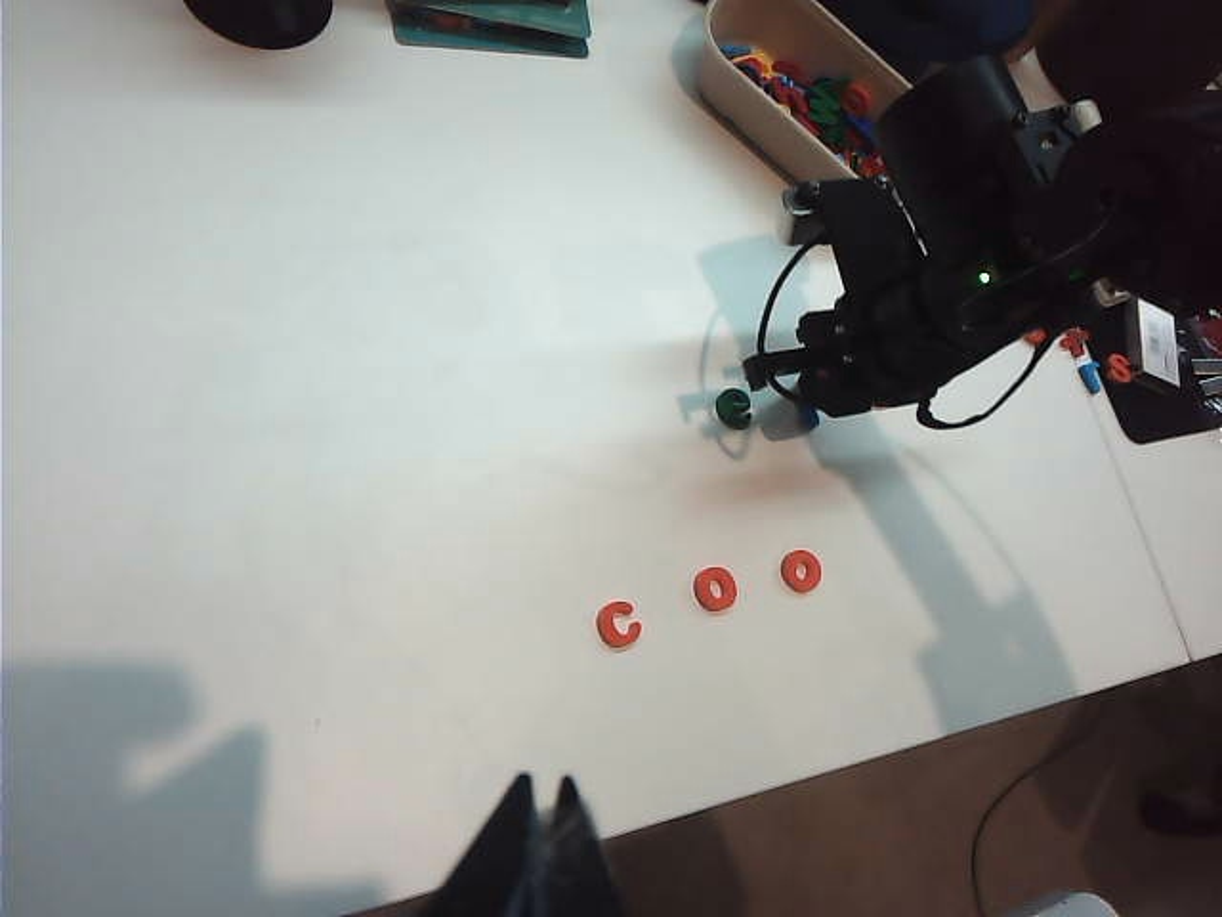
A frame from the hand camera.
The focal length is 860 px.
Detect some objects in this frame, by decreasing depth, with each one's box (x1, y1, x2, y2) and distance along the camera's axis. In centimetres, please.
beige plastic bin: [699, 0, 911, 180]; 63.5 cm
red letter: [596, 600, 642, 650]; 45.7 cm

